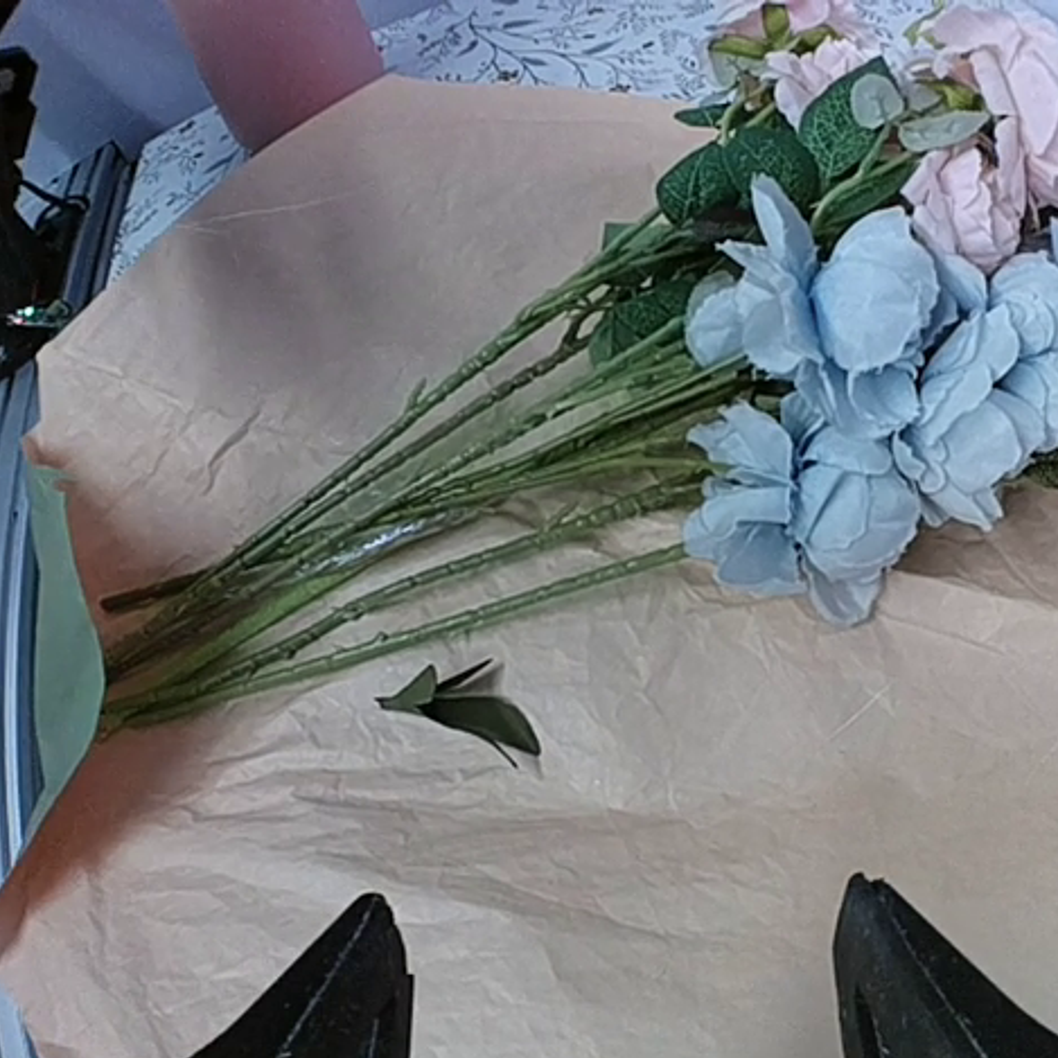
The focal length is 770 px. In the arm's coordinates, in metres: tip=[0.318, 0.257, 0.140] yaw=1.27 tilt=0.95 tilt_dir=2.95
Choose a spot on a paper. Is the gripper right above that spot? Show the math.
Paper: at (616, 907)
Going straight down, the gripper lands at: (679, 926)
Error right in the picture ≈ -0.016 m
Error up in the picture ≈ 0.004 m
Picture right, in the arm's axes = (cos(yaw), sin(yaw)) = (cos(1.27), sin(1.27)) = (0.296, 0.955)
Picture up, in the arm's axes = (-sin(yaw), cos(yaw)) = (-0.955, 0.296)
Move = error right * picture right + error up * picture up = -0.016 * (0.296, 0.955) + 0.004 * (-0.955, 0.296) = (-0.009, -0.014) m
New position = tip + move = (0.318, 0.257) + (-0.009, -0.014) = (0.309, 0.243) m
Distance to move = sqrt((-0.009)^2 + (-0.014)^2) = 0.017 m
Lined up (within 0.02 m)? 0.017 < 0.02, so yes
